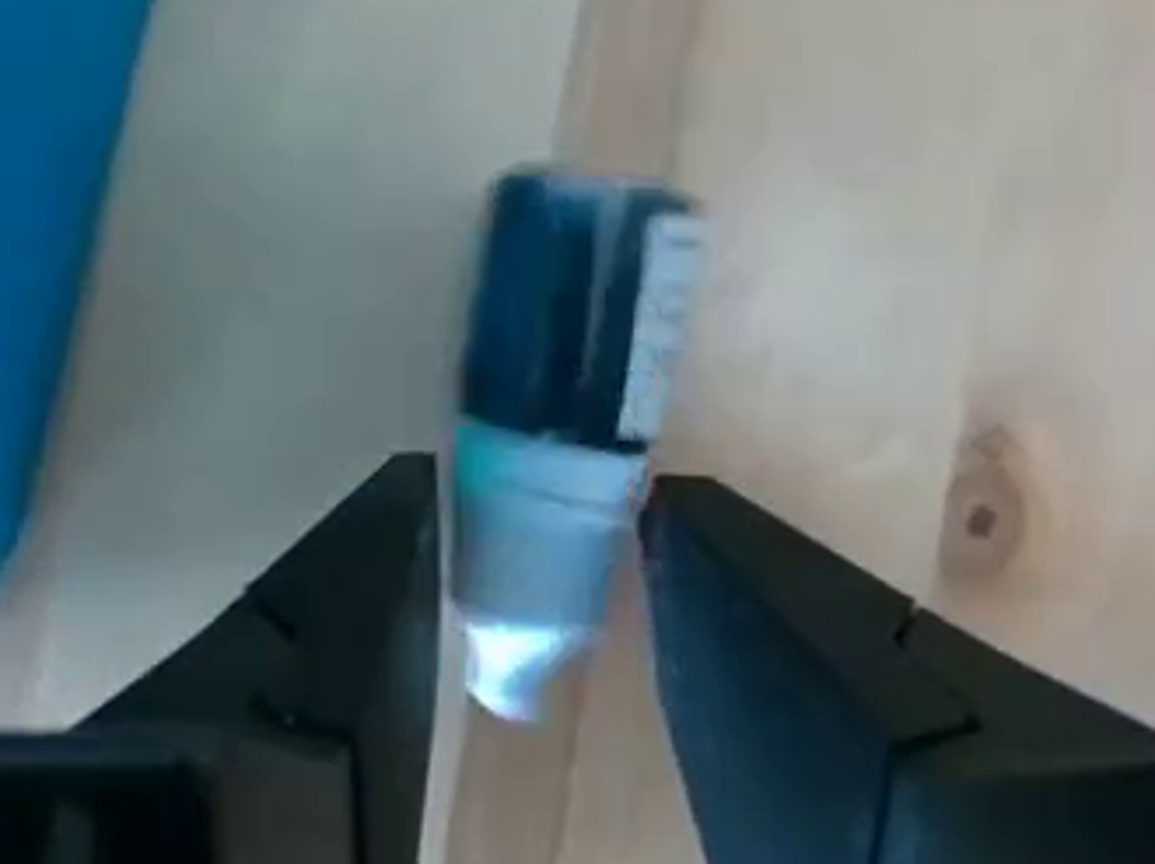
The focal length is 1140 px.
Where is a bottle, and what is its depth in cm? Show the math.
Location: (589, 271)
Opposite edges: (457, 430), (647, 463)
Apparent size = sqrt((647 - 457)^2 + (463 - 430)^2) = 193 px
Physical size ≈ 1.7 cm
Depth = focal length * physical size / apparent size = 1140 * 1.7 / 193 = 10.0 cm
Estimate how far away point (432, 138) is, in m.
0.116
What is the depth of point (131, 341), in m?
0.116
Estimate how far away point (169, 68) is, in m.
0.117
